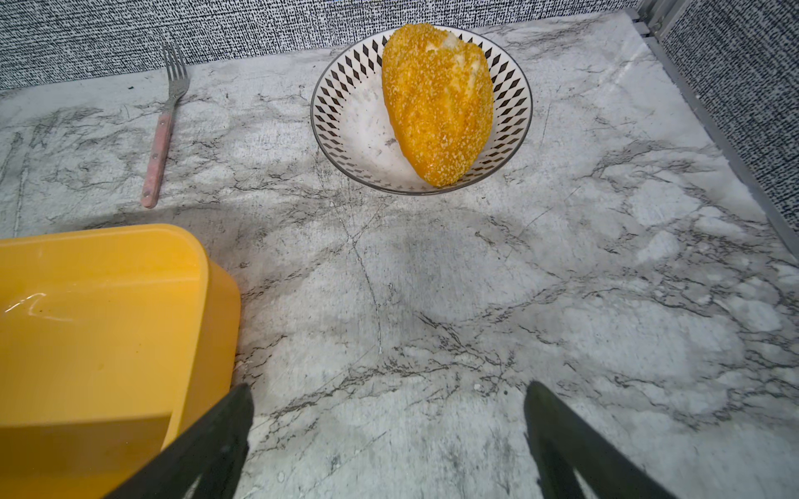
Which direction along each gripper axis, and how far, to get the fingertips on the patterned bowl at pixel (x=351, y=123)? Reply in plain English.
1.7 inches left, 2.4 inches up and 10.2 inches forward, gripper frame.

